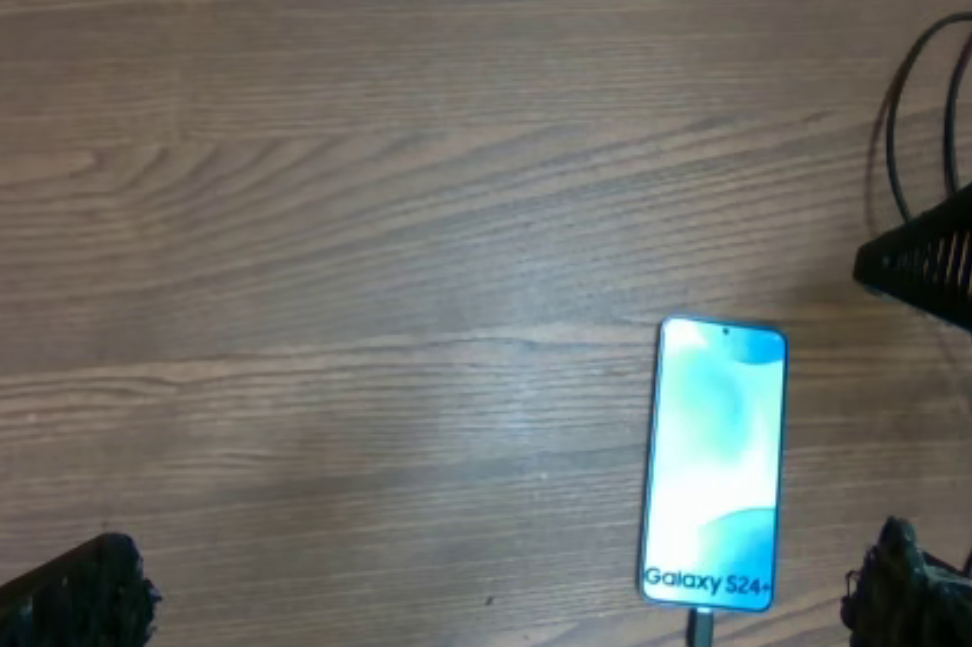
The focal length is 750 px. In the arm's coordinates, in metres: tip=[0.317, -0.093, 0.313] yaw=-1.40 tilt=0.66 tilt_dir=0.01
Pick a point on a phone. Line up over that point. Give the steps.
Phone: pixel (709, 532)
Where the gripper would land: (436, 487)
Offset right in the picture ≈ 0.150 m
Offset up in the picture ≈ -0.023 m
Picture right, in the arm's axes = (cos(yaw), sin(yaw)) = (cos(-1.40), sin(-1.40)) = (0.170, -0.985)
Picture up, in the arm's axes = (-sin(yaw), cos(yaw)) = (0.985, 0.170)
Move = offset right × picture right + offset up × picture up = 0.150 × (0.170, -0.985) + (-0.023) × (0.985, 0.170) = (0.003, -0.152) m
New position = tip + move = (0.317, -0.093) + (0.003, -0.152) = (0.320, -0.245) m
Length of the move = √(0.003² + (-0.152)²) = 0.152 m
Lined up before the move (within 0.02 m)? 0.152 ≥ 0.02, so no
